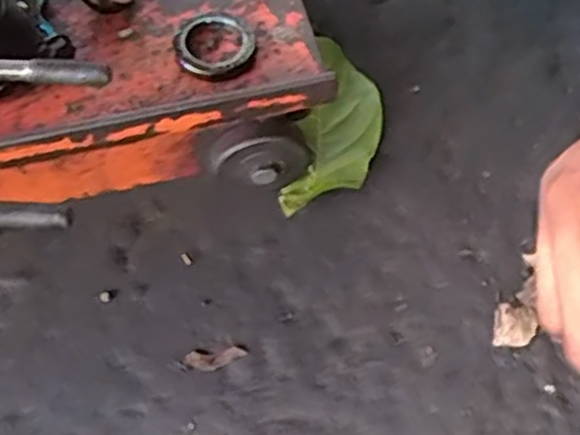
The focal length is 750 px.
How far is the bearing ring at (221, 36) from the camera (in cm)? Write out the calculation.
Edges: (173, 47), (257, 47)
Real size ≈ 2.9 cm
Apparent size = 257 - 173 = 84 px
Depth = focal length × real size / apparent size = 750 × 2.9 / 84 = 25.9 cm
